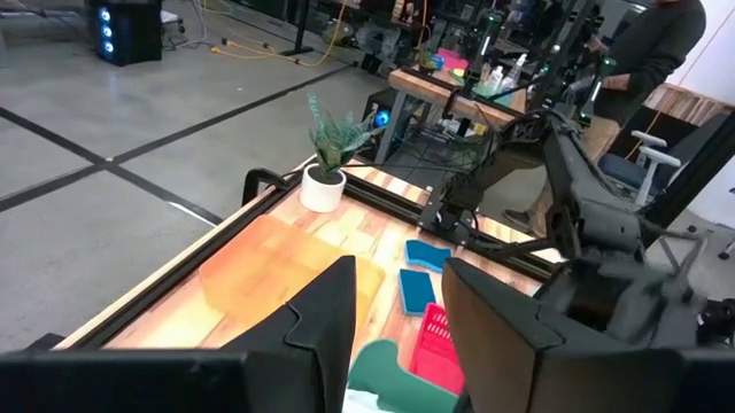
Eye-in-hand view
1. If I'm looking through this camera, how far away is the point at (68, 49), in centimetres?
Depth: 297.8 centimetres.
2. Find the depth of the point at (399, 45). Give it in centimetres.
The depth is 408.2 centimetres.
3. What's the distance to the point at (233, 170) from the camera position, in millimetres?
Looks like 2309 millimetres.
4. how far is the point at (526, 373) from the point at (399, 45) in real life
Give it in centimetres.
Somewhere around 443.3 centimetres.
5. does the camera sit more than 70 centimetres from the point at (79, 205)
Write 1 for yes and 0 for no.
1
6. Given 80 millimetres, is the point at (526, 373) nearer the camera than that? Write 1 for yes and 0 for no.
1
